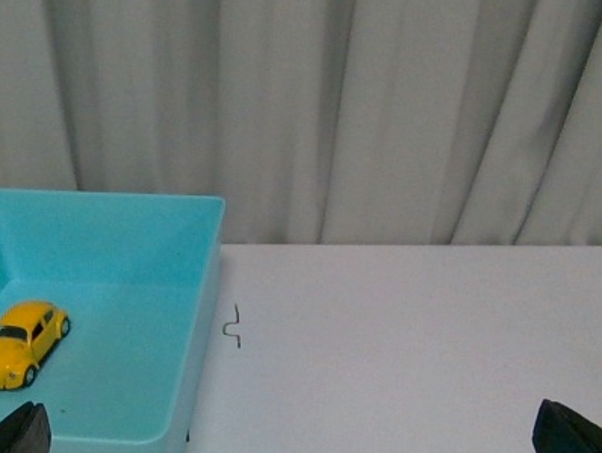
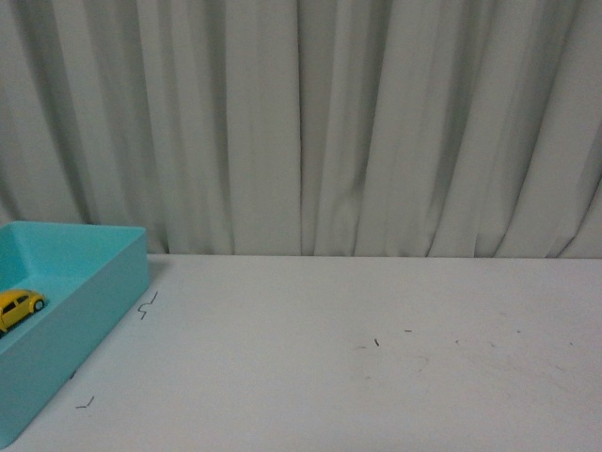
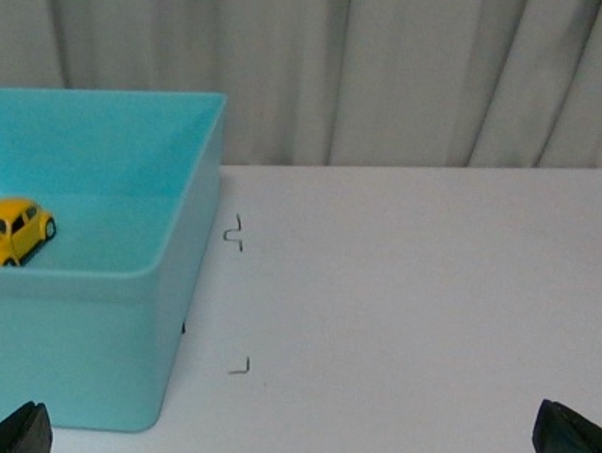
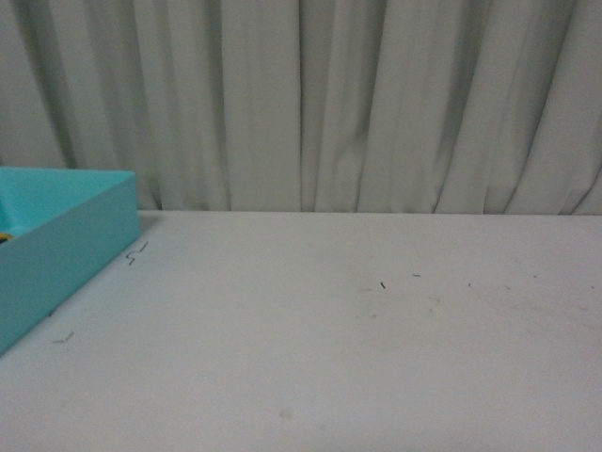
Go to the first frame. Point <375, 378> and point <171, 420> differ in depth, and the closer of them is point <171, 420>.
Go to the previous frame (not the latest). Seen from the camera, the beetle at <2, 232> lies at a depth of 439 millimetres.
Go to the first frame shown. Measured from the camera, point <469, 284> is 679 millimetres away.
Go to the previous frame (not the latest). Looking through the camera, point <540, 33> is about 610 millimetres away.
